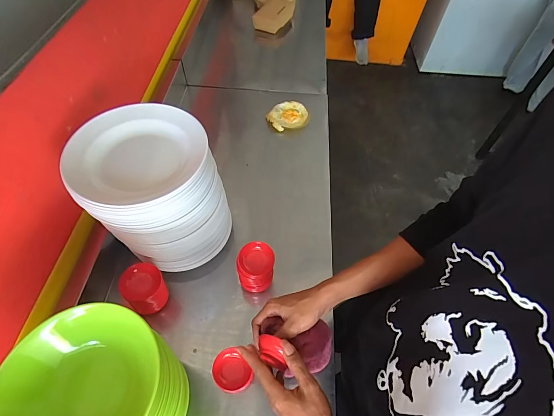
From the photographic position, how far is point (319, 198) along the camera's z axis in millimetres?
1043

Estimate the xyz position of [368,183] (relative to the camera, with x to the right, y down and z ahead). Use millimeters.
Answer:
(610, -161, 2124)

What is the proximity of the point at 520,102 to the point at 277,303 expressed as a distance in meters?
2.37

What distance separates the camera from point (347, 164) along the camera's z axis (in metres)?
2.17

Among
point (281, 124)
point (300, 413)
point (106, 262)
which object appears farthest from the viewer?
point (281, 124)

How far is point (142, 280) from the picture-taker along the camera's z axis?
0.58 meters

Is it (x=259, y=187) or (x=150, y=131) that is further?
(x=259, y=187)

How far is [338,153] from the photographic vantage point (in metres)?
2.20

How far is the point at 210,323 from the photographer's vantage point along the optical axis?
25.13 inches

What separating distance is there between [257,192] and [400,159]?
165.5 centimetres

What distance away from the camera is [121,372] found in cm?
40.6

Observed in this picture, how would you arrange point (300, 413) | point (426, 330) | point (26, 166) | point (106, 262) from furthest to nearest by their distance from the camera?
point (106, 262), point (26, 166), point (300, 413), point (426, 330)

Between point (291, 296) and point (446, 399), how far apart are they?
0.27m

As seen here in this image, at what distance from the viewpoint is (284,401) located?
0.42 m

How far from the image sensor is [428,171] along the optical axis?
212.8 centimetres

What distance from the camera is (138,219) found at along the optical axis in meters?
0.49

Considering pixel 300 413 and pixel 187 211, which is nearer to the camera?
pixel 300 413

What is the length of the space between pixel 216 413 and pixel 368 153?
198.3cm

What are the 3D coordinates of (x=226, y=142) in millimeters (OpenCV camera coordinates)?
(-150, -195, 945)

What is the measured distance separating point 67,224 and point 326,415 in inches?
20.92

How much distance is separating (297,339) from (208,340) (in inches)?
8.85

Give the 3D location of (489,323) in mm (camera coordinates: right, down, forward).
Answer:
(161, 88, 242)

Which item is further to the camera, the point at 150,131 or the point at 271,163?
the point at 271,163
